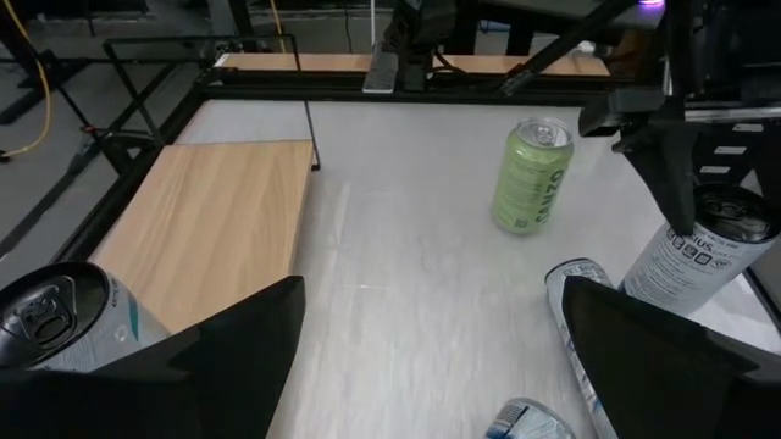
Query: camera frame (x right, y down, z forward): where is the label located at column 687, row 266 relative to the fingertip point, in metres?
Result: (0.198, 0.011, 0.167)
